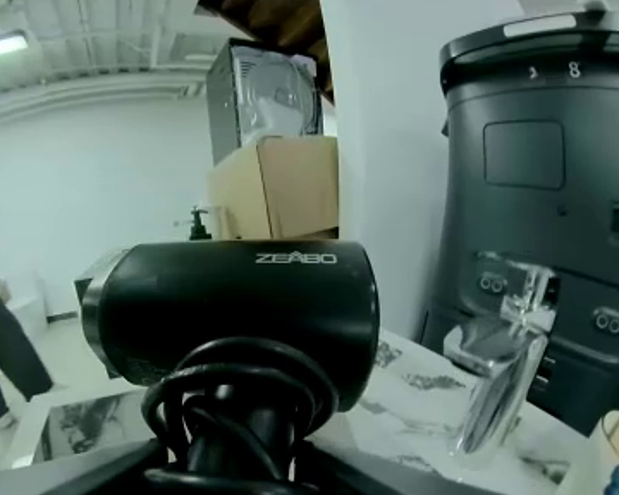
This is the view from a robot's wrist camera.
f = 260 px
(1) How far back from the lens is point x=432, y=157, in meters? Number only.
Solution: 0.844
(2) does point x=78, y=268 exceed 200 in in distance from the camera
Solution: no
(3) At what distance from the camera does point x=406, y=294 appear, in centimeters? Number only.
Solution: 84.4
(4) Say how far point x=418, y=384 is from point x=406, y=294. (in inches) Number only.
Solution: 23.1
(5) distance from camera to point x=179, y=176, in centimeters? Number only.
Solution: 277.5
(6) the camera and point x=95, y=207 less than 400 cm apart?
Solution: yes
